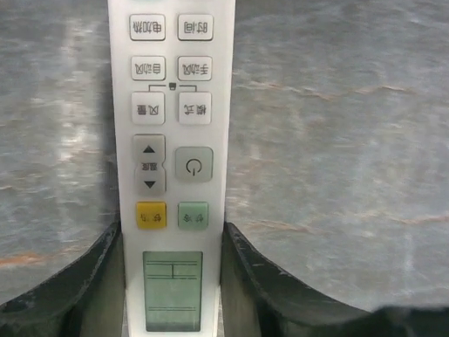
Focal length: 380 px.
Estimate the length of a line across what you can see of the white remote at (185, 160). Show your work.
True size: about 3.4 cm
Opposite edges: (118, 160), (227, 160)
Size in pixels = 227 - 118 = 109 px
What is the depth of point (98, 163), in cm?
14.0
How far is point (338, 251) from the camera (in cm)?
16.1
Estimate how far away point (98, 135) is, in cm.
13.6
